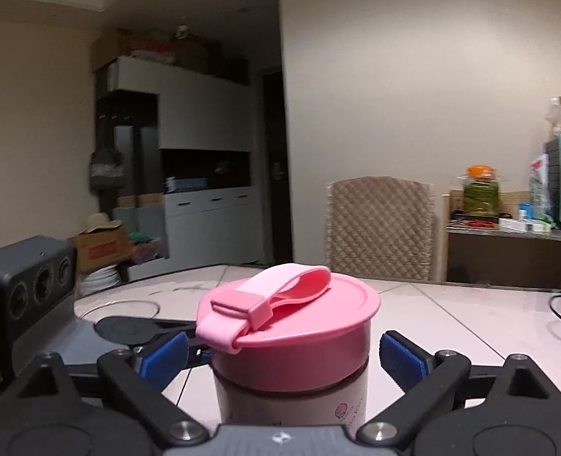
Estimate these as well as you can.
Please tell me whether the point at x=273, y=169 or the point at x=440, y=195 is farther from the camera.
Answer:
point at x=273, y=169
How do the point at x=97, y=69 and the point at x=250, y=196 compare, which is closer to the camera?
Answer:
point at x=97, y=69
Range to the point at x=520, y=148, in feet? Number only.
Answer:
3.4
